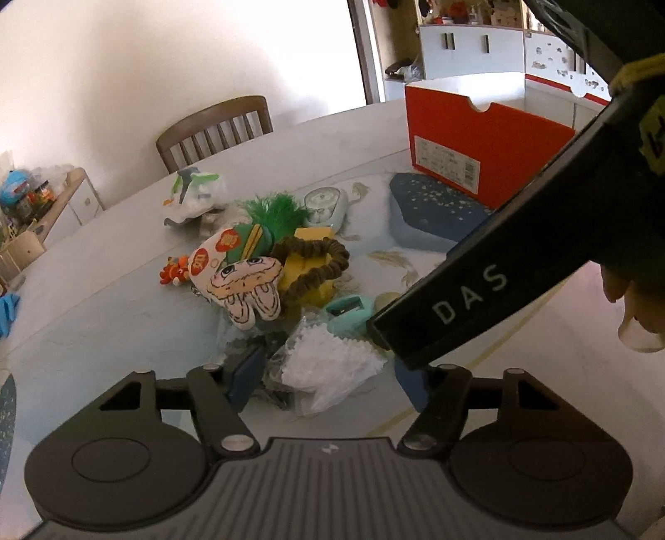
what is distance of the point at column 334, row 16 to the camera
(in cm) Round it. Somewhere near 102 cm.
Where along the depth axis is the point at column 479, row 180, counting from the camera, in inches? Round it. It's roughly 11 in from the lens.
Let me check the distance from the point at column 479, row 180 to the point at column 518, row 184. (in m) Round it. I get 0.05 m.
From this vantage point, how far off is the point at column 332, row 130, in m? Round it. 0.54 m.
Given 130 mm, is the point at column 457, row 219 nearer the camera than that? Nope.
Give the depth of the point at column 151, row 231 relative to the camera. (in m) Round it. It's 0.39 m away.
